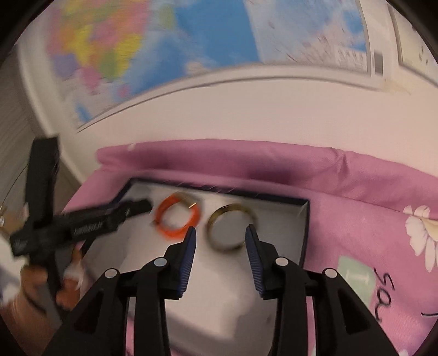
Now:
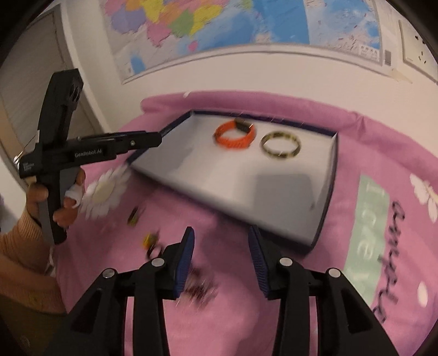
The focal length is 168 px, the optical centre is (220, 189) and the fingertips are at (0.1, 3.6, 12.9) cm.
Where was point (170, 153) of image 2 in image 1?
[114, 246]
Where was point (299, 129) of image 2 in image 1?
[255, 199]
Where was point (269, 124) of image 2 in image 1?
[217, 194]
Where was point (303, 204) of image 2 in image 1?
[258, 317]
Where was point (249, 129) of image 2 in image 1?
[192, 208]
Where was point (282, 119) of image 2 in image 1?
[232, 189]
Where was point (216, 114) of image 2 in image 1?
[157, 182]
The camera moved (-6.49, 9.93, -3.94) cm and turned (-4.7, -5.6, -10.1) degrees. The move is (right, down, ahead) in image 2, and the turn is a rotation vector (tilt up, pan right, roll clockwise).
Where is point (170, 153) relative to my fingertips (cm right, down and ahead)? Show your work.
Match in image 1: (114, 246)
Lens distortion: too large to triangulate
Depth by eye ≈ 28.3 cm
Right of the camera ≈ -8.7 cm
Down from the camera ≈ -6.3 cm
From the fingertips = (right, down, depth) - fingertips = (-8.7, -6.3, 28.3) - (0.1, 3.6, 12.9) = (-8.8, -9.9, 15.4) cm
If I closed now, would that point be between the fingertips? no
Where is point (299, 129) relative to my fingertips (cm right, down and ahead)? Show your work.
Match in image 1: (255, 199)
Lens distortion: too large to triangulate
Depth by eye ≈ 23.2 cm
Right of the camera ≈ 12.5 cm
Down from the camera ≈ -9.5 cm
From the fingertips = (right, down, depth) - fingertips = (12.5, -9.5, 23.2) - (0.1, 3.6, 12.9) = (12.4, -13.1, 10.3) cm
If I closed now, would that point be between the fingertips? no
